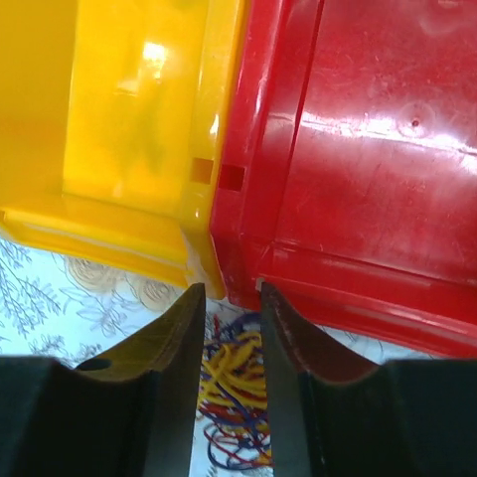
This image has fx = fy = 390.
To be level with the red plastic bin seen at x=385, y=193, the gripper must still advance 0.047 meters.
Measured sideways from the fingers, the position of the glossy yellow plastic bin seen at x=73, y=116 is 0.085 meters left.
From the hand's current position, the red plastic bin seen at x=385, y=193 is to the right.
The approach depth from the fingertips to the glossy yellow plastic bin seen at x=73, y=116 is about 0.102 meters.
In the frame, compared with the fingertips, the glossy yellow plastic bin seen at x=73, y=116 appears higher.
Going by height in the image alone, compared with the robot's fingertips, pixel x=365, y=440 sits lower.
